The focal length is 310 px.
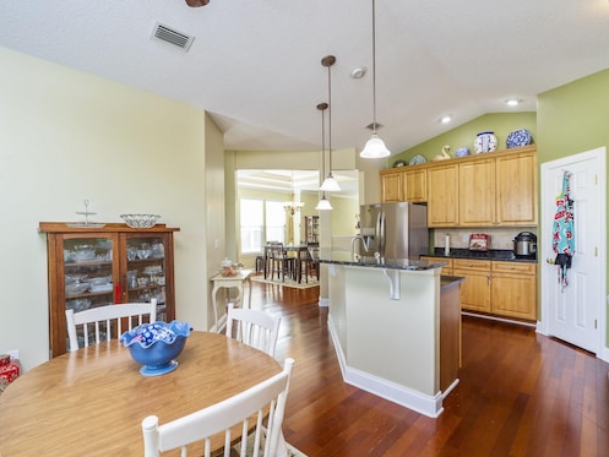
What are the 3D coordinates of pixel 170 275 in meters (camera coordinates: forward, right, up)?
(2.91, -1.25, -0.44)

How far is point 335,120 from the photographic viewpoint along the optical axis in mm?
4156

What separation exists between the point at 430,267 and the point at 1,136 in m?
3.28

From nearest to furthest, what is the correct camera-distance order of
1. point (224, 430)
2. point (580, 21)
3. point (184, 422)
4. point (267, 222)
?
point (184, 422)
point (224, 430)
point (580, 21)
point (267, 222)

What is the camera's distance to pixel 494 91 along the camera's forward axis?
3816 millimetres

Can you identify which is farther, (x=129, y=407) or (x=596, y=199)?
(x=596, y=199)

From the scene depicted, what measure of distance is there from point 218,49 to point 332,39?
981 mm

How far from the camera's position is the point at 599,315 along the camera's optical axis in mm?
3009

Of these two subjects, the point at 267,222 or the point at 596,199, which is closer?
the point at 596,199

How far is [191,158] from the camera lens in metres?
3.35

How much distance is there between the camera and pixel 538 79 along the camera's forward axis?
3.36 metres

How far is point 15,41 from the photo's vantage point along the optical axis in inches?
89.5

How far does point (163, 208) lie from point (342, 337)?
2245mm

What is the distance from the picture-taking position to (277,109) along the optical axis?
12.1 feet

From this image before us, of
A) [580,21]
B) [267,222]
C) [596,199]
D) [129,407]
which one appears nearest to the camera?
[129,407]

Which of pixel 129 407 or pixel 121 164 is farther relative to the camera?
pixel 121 164

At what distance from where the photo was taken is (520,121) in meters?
4.53

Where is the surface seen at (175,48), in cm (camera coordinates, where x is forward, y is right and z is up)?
(252, -105, 147)

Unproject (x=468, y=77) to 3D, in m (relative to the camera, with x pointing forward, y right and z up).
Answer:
(3.51, 1.91, 1.75)

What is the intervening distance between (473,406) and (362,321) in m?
0.99

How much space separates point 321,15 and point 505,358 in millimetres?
3577

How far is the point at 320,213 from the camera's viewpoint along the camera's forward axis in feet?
17.9

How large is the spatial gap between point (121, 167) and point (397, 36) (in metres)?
2.80
